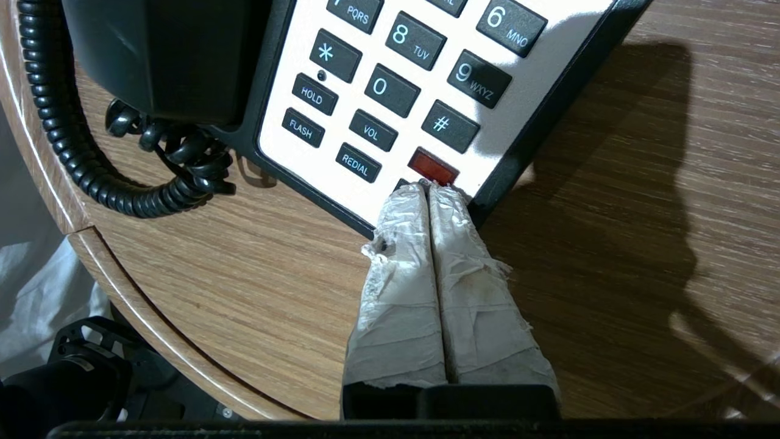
[request] What is the real-world size of the keypad located at [415, 40] at its longest?
[reply] around 1.4 centimeters
[request] Which is the closer of the two, the keypad located at [415, 40] or the black phone handset located at [196, 157]?
[reply] the keypad
[request] How far off is the black phone handset located at [196, 157] from the keypad located at [415, 40]?
[reply] around 9.6 centimeters
